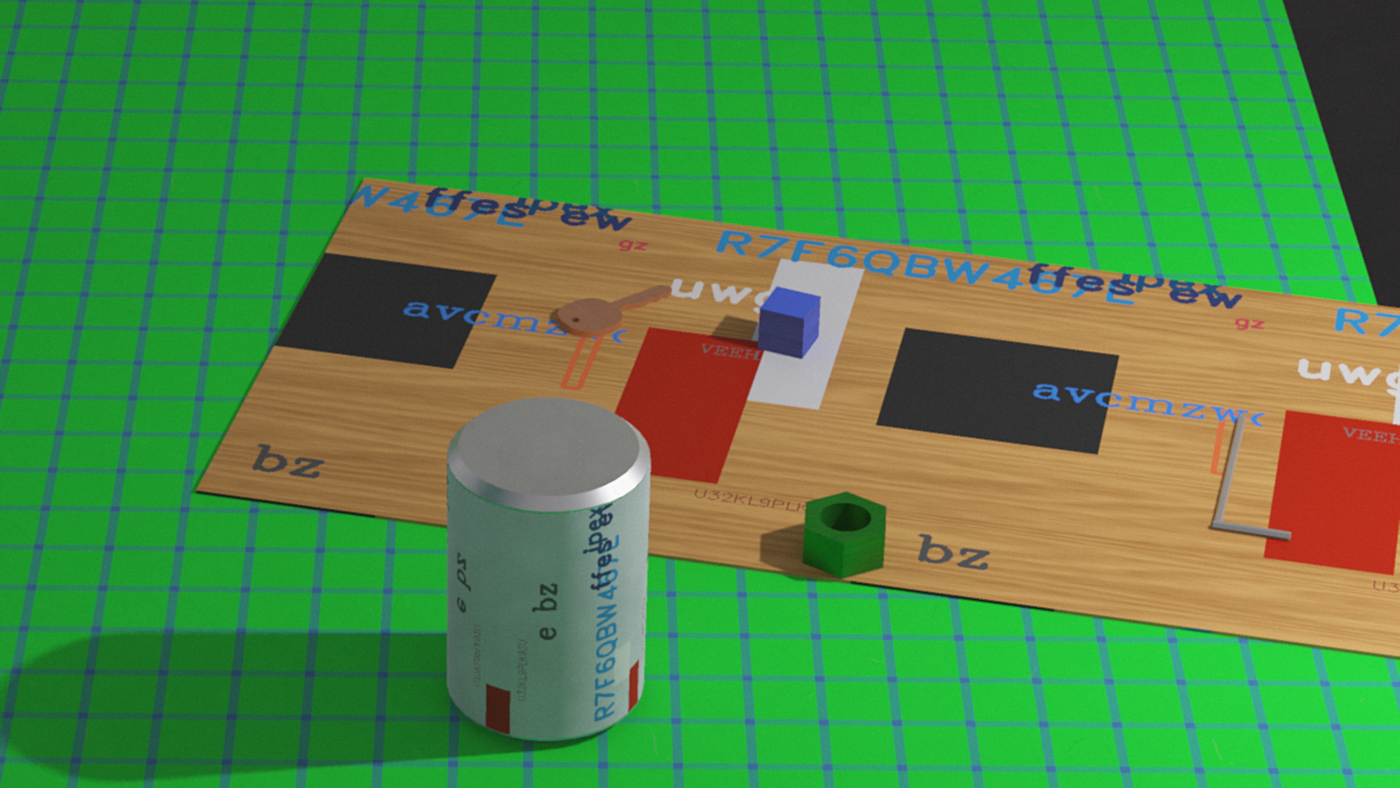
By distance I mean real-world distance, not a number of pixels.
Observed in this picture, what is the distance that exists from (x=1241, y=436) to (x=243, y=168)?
0.48 meters

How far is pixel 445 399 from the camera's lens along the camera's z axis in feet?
5.87

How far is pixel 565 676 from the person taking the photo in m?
1.57

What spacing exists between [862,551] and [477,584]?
7.48 inches

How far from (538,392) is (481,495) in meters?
0.26

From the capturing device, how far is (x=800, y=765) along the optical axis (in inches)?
62.45

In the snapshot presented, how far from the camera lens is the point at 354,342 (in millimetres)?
1824

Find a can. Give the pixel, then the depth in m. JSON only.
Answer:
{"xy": [547, 569], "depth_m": 1.546}

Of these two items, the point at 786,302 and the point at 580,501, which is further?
the point at 786,302

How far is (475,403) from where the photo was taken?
1.79m

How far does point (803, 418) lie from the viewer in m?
1.78

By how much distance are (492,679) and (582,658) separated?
0.115 feet

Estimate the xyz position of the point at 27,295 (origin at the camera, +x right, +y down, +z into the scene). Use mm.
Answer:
(-290, -42, 1851)

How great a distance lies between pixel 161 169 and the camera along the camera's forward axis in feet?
6.39

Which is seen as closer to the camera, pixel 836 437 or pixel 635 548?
pixel 635 548

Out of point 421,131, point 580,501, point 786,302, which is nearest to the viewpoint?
point 580,501

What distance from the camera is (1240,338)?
1850 mm

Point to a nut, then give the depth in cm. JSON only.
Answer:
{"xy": [844, 535], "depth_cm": 168.2}

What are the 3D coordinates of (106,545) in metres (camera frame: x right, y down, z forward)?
(-0.234, 0.060, 1.693)
